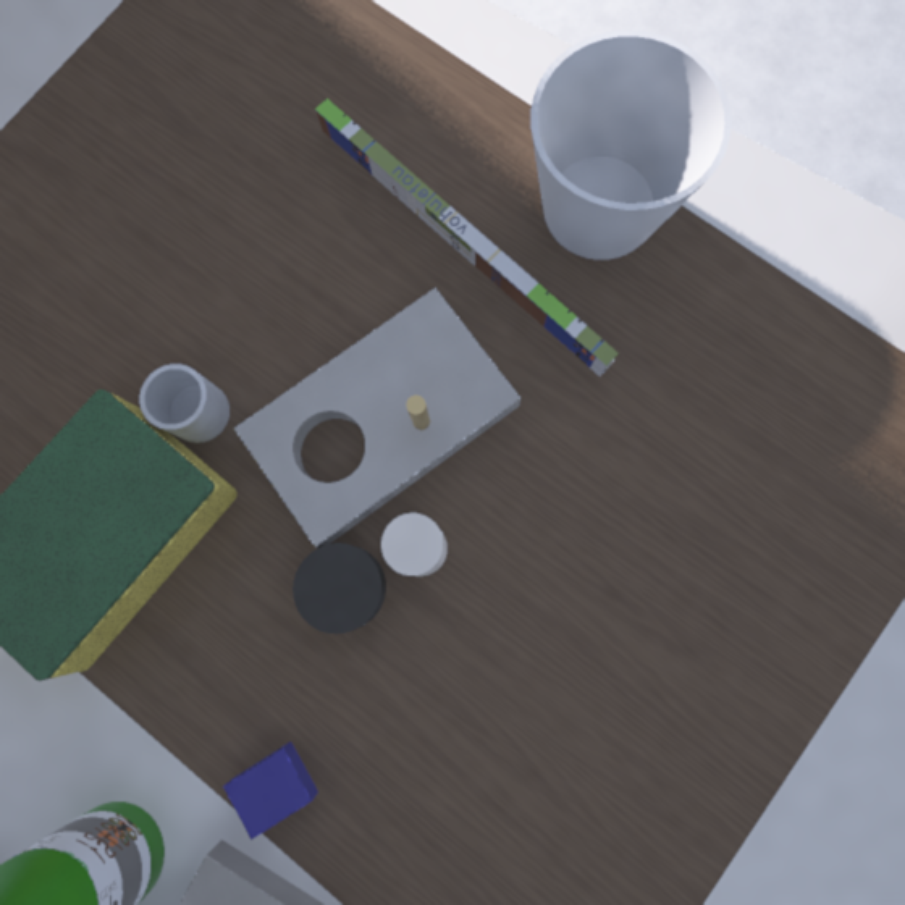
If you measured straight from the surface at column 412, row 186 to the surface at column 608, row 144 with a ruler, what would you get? About 11 cm.
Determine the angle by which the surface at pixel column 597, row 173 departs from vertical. About 90 deg.
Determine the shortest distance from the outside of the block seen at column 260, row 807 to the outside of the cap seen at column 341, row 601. About 5 cm.
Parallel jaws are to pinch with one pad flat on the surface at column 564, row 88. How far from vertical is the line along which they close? About 80 deg.
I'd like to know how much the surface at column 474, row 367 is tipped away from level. About 0 deg.
